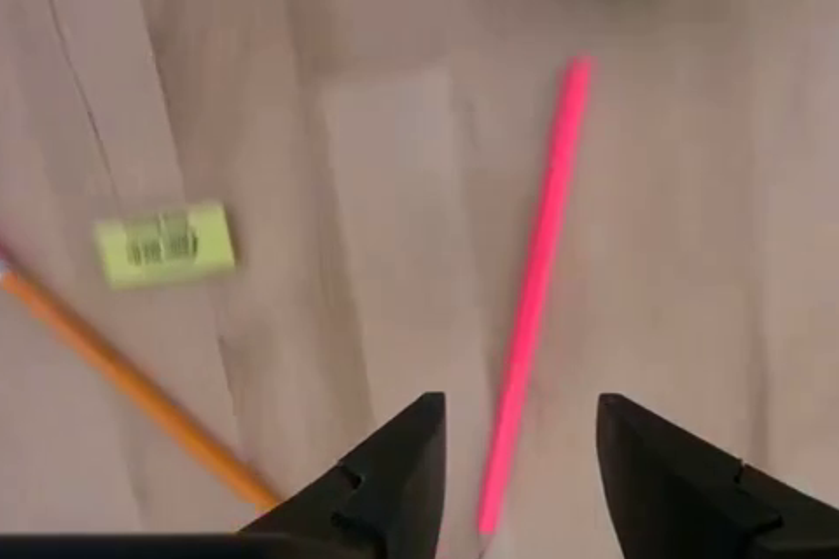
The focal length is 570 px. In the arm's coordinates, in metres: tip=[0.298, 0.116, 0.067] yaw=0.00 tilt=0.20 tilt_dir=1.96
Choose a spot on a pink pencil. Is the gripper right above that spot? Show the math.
Pink pencil: pixel (530, 299)
Going straight down, the gripper lands at: (525, 331)
Offset right in the image ≈ 0.002 m
Offset up in the image ≈ 0.011 m
Image right, in the arm's axes = (cos(yaw), sin(yaw)) = (cos(0.00), sin(0.00)) = (1.000, 0.000)
Image up, in the arm's axes = (-sin(yaw), cos(yaw)) = (0.000, 1.000)
Move = offset right × image right + offset up × image up = 0.002 × (1.000, 0.000) + 0.011 × (0.000, 1.000) = (0.002, 0.011) m
New position = tip + move = (0.298, 0.116) + (0.002, 0.011) = (0.300, 0.127) m
Distance to move = √(0.002² + 0.011²) = 0.011 m
Lined up (within 0.02 m)? 0.011 < 0.02, so yes
